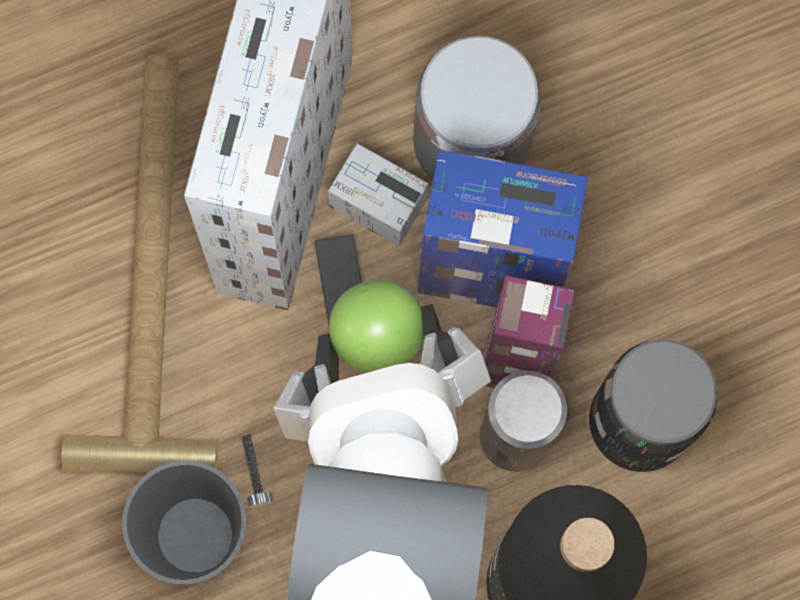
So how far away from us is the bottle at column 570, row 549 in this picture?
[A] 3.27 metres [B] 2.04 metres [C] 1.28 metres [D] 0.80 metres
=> C
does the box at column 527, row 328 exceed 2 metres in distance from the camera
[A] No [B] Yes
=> A
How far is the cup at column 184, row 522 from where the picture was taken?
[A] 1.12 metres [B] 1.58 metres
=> B
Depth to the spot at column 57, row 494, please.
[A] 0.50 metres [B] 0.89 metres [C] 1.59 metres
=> C
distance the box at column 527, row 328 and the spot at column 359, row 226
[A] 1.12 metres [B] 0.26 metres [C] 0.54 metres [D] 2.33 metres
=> B
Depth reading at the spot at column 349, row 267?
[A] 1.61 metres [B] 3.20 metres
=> A
